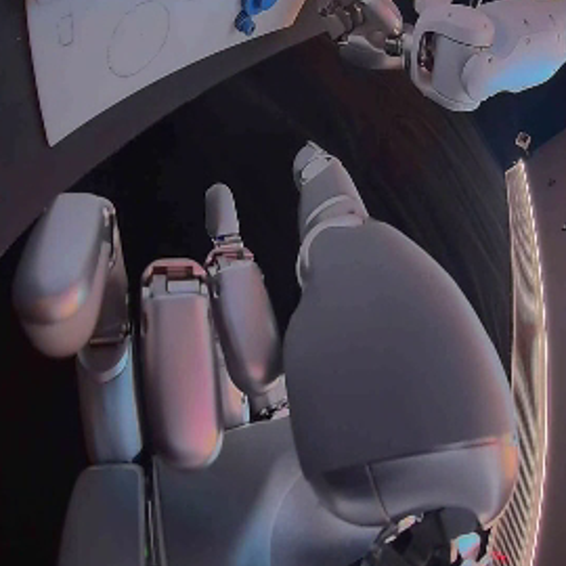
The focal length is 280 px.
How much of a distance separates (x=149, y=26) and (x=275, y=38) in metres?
0.29

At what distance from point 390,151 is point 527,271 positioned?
1330 mm

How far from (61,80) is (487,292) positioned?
183.3 cm

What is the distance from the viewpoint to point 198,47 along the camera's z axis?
25.3cm

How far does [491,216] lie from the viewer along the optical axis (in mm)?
1741

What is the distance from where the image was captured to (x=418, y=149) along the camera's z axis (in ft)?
4.60

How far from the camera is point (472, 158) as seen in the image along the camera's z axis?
1874mm

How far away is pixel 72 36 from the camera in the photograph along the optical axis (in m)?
0.13

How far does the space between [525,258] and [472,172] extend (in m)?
0.66

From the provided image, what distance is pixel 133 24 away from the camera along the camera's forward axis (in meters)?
0.16

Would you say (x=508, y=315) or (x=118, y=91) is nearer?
(x=118, y=91)

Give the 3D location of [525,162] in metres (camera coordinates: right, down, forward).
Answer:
(2.605, -0.994, 2.235)

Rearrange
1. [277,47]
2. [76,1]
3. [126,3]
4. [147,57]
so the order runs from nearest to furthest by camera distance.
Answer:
[76,1]
[126,3]
[147,57]
[277,47]

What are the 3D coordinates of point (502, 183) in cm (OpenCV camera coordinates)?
(214.6, -74.8, 218.5)

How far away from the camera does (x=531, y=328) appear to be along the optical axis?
1.30m

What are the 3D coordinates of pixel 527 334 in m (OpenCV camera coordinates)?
(1.452, 0.278, 1.301)

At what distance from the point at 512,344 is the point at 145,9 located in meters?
1.93

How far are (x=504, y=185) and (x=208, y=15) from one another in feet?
10.07

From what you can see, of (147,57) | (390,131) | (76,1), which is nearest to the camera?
(76,1)

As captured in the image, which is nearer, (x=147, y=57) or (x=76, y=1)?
(x=76, y=1)

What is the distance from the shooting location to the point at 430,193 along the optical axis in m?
1.33

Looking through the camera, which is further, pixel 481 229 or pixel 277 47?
pixel 481 229

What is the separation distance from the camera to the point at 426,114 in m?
1.62
